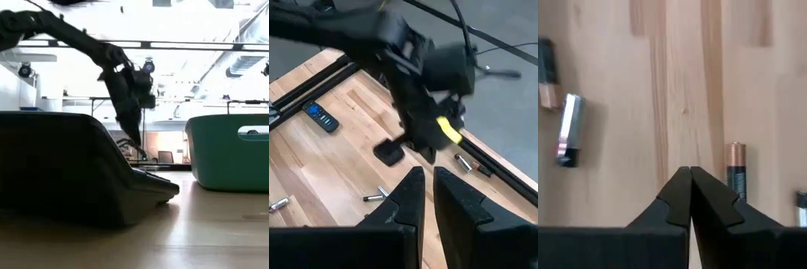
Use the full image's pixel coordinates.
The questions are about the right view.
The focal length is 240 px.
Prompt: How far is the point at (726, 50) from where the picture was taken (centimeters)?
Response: Roughly 19.1 cm.

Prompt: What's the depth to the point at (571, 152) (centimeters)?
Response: Its depth is about 16.4 cm.

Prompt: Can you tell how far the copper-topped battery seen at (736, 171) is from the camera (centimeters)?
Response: About 18.1 cm.

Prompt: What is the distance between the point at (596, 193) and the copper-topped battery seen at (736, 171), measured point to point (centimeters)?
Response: I'd say 10.4 cm.

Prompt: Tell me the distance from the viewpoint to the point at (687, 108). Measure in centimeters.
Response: That's 18.5 cm.

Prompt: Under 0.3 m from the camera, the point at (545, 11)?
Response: Yes

